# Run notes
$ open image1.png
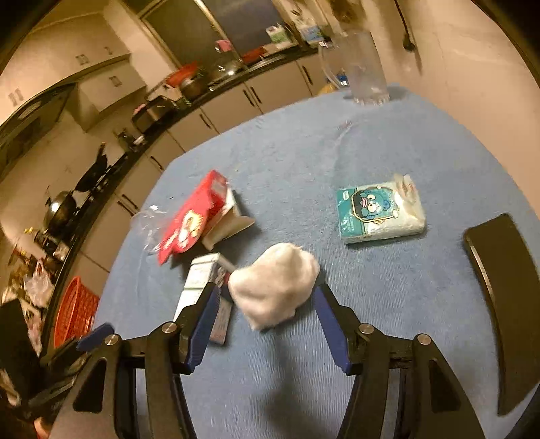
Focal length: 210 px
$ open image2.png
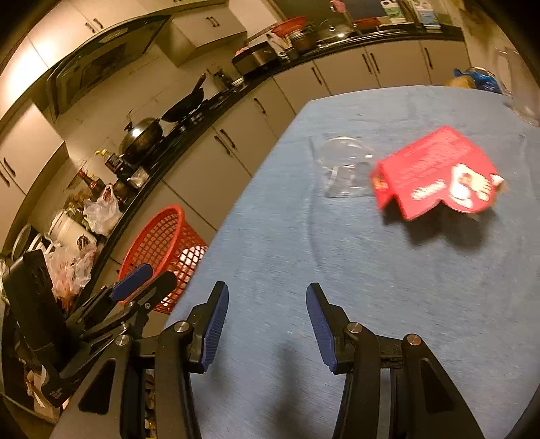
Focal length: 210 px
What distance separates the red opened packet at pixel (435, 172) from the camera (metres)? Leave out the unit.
0.129
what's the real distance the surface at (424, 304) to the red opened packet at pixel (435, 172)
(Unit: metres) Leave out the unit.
0.112
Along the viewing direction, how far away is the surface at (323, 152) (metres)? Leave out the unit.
0.307
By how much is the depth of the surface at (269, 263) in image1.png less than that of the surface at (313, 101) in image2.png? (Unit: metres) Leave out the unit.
0.335
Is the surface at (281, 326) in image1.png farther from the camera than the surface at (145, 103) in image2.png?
no
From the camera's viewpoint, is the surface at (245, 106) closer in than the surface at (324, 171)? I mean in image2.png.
no
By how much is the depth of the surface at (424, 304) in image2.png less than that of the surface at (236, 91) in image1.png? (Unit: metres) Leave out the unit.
1.010
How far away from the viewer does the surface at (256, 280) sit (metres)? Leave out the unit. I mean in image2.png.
0.227
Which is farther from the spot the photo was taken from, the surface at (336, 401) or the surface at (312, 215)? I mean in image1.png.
surface at (312, 215)
